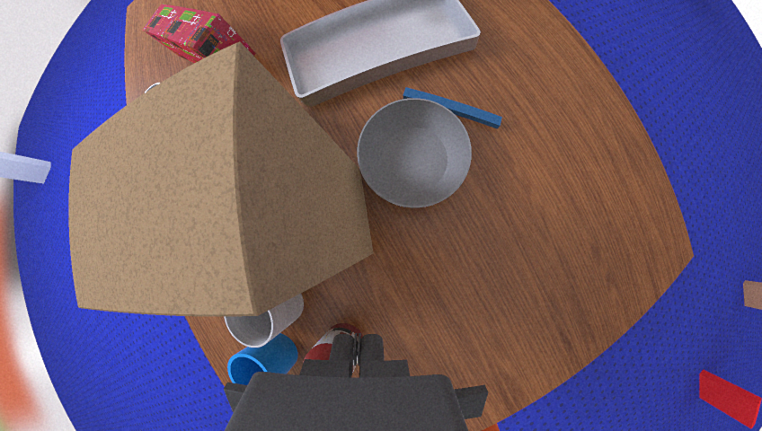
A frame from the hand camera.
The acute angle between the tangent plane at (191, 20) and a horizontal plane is 0°.
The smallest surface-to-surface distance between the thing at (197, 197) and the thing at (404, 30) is 8.5 cm.
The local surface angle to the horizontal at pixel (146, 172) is 0°.
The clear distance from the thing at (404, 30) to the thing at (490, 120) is 2.7 cm.
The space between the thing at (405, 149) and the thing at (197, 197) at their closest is 0.5 cm.
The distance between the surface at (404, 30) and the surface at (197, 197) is 32.0 cm.
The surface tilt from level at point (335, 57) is 0°.
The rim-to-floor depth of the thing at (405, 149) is 3.2 cm.
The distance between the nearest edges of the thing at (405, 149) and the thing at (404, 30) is 5.1 cm.
